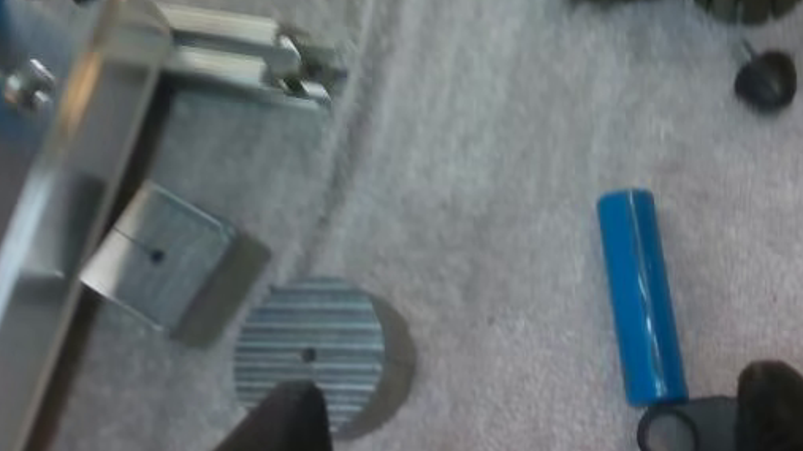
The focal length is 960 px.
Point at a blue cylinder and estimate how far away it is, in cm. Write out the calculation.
Location: (642, 296)
Edges: (623, 191), (658, 402)
Apparent size = √((658 - 623)² + (402 - 191)²) = 214 px
Real size ≈ 6.4 cm
Distance = focal length · real size / apparent size = 960 · 6.4 / 214 = 28.7 cm
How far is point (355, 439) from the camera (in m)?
0.309
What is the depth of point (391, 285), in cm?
32.4
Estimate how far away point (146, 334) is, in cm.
33.9
